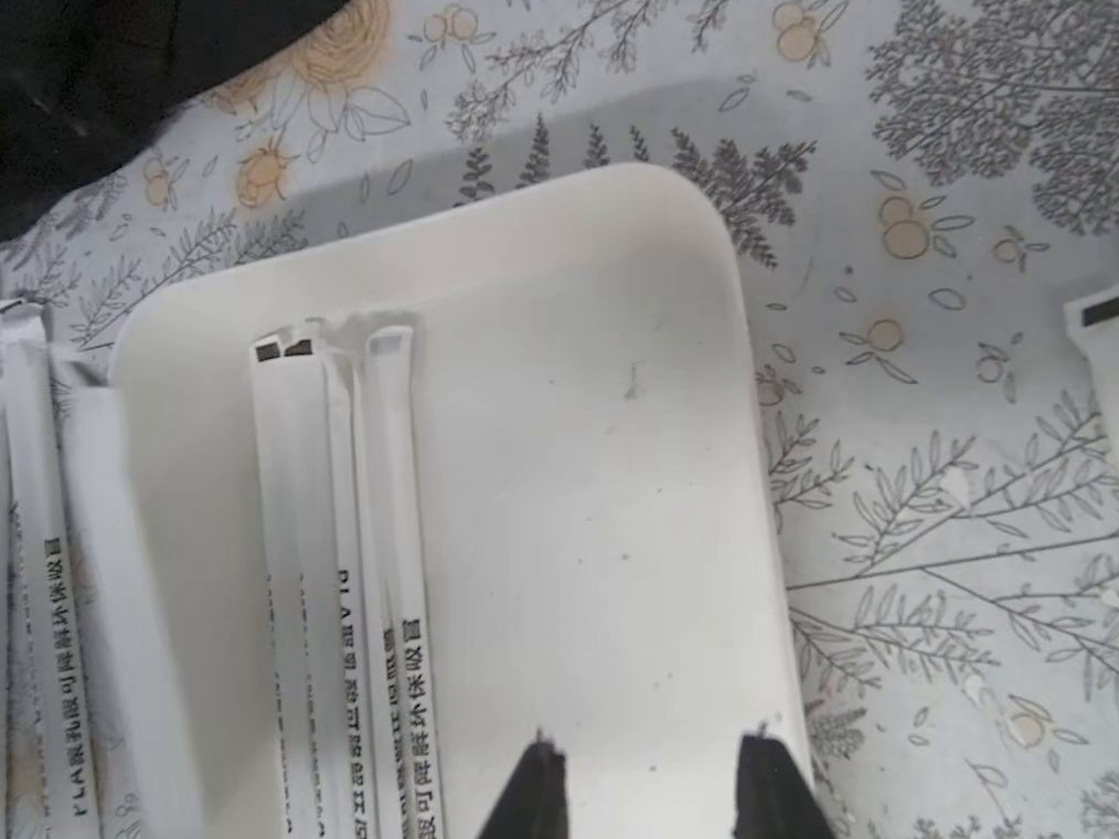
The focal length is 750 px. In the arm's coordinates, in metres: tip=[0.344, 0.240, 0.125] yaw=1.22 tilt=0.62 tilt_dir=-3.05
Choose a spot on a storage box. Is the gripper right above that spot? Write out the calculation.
Storage box: at (588, 443)
Where the gripper would land: (770, 604)
Offset right in the picture ≈ -0.052 m
Offset up in the picture ≈ 0.038 m
Picture right, in the arm's axes = (cos(yaw), sin(yaw)) = (cos(1.22), sin(1.22)) = (0.344, 0.939)
Picture up, in the arm's axes = (-sin(yaw), cos(yaw)) = (-0.939, 0.344)
Move = offset right * picture right + offset up * picture up = -0.052 * (0.344, 0.939) + 0.038 * (-0.939, 0.344) = (-0.054, -0.036) m
New position = tip + move = (0.344, 0.240) + (-0.054, -0.036) = (0.290, 0.204) m
Length of the move = sqrt((-0.054)^2 + (-0.036)^2) = 0.065 m
Lined up (within 0.02 m)? 0.065 >= 0.02, so no
